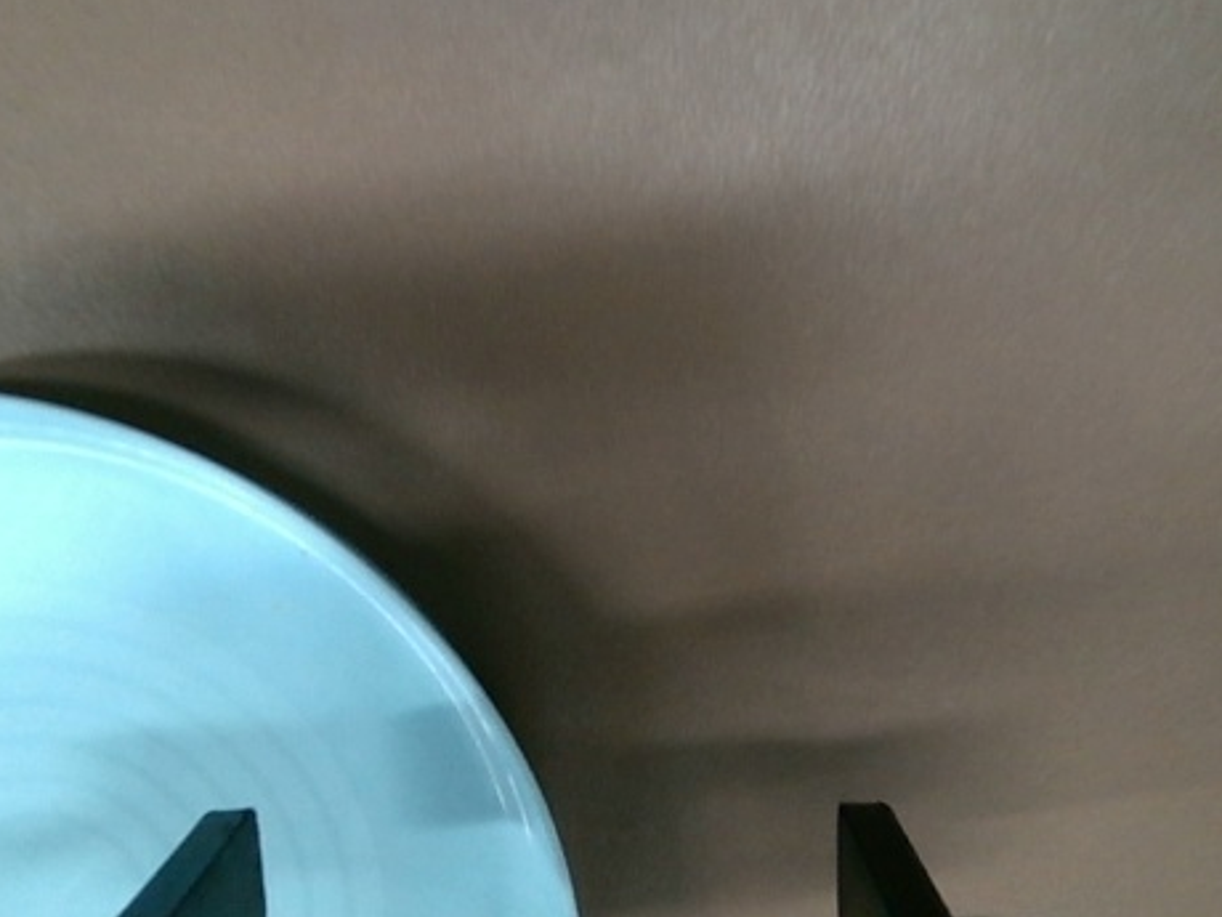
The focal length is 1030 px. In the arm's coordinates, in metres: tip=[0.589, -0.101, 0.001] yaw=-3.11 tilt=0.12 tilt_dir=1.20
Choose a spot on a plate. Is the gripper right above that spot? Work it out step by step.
Plate: pixel (54, 639)
Where the gripper would land: (550, 830)
Error right in the image ≈ -0.080 m
Error up in the image ≈ 0.030 m
Image right, in the arm's axes = (cos(yaw), sin(yaw)) = (cos(-3.11), sin(-3.11)) = (-1.000, -0.032)
Image up, in the arm's axes = (-sin(yaw), cos(yaw)) = (0.032, -1.000)
Move = error right · image right + error up · image up = -0.080 · (-1.000, -0.032) + 0.030 · (0.032, -1.000) = (0.081, -0.027) m
New position = tip + move = (0.589, -0.101) + (0.081, -0.027) = (0.670, -0.128) m
Distance to move = √(0.081² + (-0.027)²) = 0.085 m
Lined up (within 0.02 m)? 0.085 ≥ 0.02, so no
